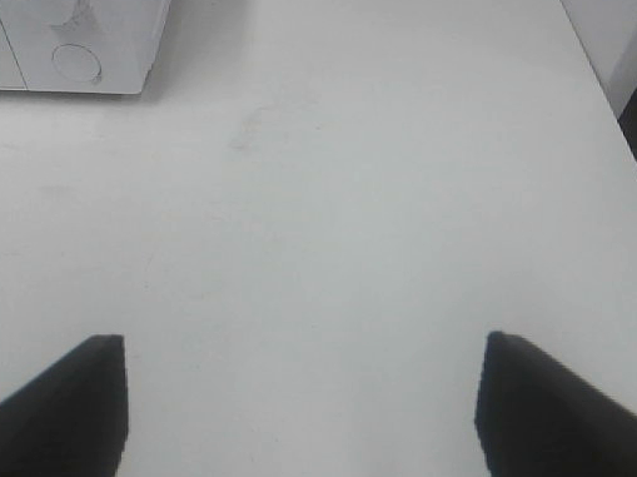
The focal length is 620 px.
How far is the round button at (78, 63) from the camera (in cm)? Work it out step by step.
Actual span ≈ 3.6 cm
Edge pixels: (53, 63), (99, 63)
Span in pixels = 99 - 53 = 46 px
Depth = focal length * actual span / span in pixels = 620 * 3.6 / 46 = 48.5 cm
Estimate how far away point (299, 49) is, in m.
0.583
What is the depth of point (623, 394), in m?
0.369
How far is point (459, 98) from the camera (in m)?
0.543
